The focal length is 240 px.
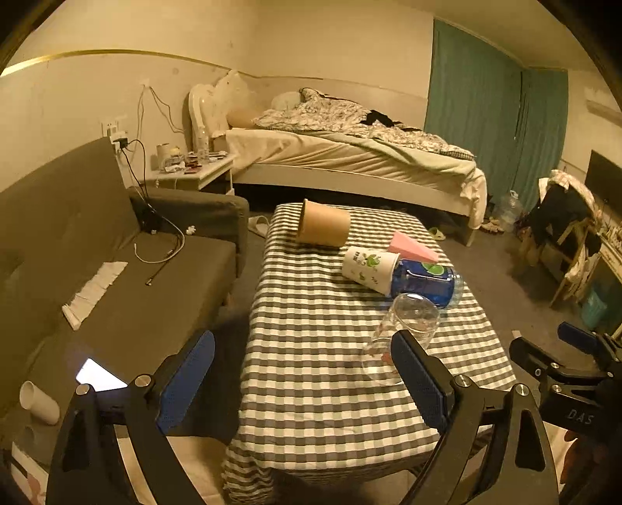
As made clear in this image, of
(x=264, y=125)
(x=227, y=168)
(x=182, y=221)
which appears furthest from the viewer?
(x=264, y=125)

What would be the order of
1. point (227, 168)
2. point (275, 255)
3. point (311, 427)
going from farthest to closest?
point (227, 168)
point (275, 255)
point (311, 427)

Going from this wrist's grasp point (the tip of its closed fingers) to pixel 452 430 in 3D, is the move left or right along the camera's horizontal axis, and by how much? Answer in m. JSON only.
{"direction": "right", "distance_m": 0.043}

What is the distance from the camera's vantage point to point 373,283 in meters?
0.347

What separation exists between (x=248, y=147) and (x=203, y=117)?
1.271 ft

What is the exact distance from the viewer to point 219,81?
1422 mm

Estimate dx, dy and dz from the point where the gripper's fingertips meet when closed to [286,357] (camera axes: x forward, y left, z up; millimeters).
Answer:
(142, 18, -75)

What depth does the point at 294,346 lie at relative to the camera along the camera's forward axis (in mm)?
286

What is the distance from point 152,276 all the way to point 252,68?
107.28 inches

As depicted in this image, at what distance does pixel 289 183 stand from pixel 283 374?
4.554 feet

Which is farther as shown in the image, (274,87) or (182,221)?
(274,87)

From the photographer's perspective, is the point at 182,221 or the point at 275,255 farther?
the point at 182,221

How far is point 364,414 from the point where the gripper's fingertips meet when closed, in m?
0.167

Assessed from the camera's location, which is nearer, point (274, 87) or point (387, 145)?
point (387, 145)

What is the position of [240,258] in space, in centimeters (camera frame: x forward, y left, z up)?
(90.5, 23.7, 2.7)

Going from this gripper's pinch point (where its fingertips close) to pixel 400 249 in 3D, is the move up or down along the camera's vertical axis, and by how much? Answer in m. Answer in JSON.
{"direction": "up", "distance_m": 0.064}

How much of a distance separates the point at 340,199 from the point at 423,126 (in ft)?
6.138

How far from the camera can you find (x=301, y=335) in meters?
0.301

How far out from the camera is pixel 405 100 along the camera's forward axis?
2194 mm

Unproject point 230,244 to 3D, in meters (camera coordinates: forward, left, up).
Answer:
(0.839, 0.259, 0.079)

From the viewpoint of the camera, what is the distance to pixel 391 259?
0.336m

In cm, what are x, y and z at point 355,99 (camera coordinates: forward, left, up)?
(228.5, -63.1, 197.6)

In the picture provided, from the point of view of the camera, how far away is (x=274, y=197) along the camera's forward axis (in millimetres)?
1785

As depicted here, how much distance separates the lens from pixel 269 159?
1.412 meters

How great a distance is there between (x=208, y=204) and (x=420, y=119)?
2.846 m

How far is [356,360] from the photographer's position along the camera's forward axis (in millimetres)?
275

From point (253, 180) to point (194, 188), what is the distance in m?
0.561
